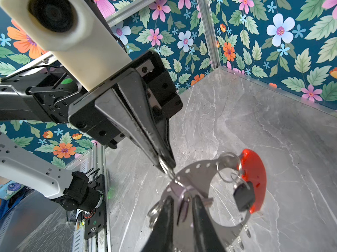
Prompt: What depth does the camera see the pale lavender tag at pixel (185, 204) at?
Response: approx. 0.095 m

Prompt: What depth does the camera see the point at (126, 107) at?
Response: approx. 0.120 m

Prompt: Depth-wise, which is further back, the point at (131, 165) or the point at (74, 192)?
Response: the point at (131, 165)

Prompt: At what distance from the camera does the point at (182, 11) appear?
Response: approx. 0.611 m

